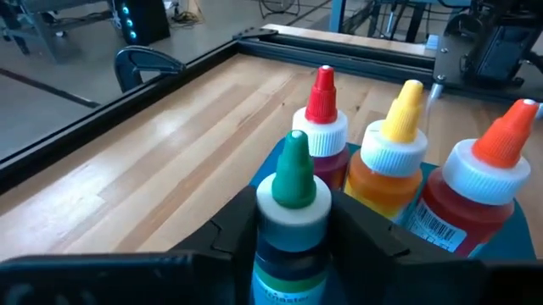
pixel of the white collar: column 288, row 249
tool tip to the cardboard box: Can't see any cardboard box.
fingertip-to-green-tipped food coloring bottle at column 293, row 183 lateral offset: Left by 0.4 cm.
